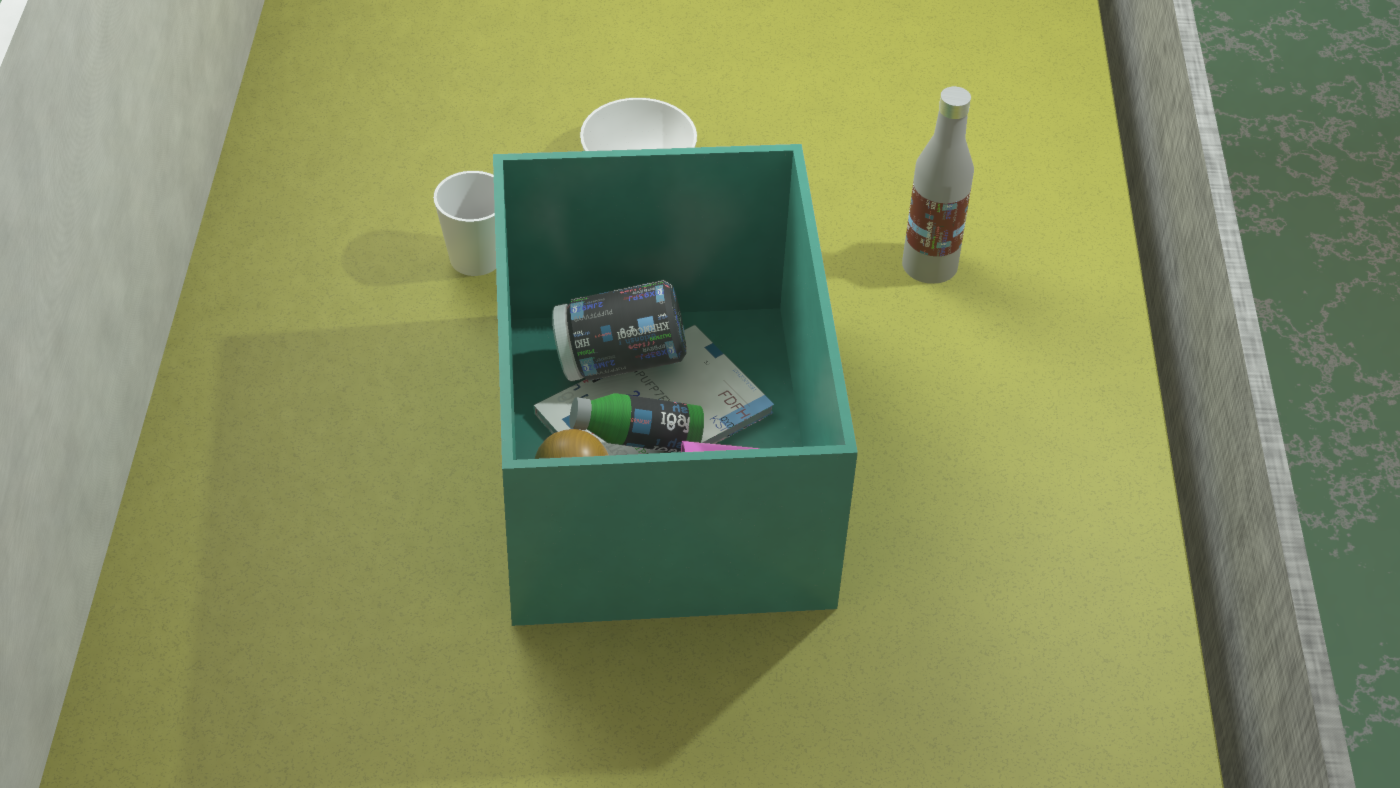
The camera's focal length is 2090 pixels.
If you measured straight from the jar at (619, 331) to the cup at (468, 221) with a ruler, what would you get? Give it in feet.
roughly 0.7 ft

Does the spot at pixel (637, 441) fall at a range of less than 3 ft from the camera? True or false?
false

camera distance: the spot at pixel (1009, 234) less than the bottle at (639, 421)? True or false?
false

Would you say the jar at (619, 331) lies more than 14 ft from where the camera is? True or false?
false

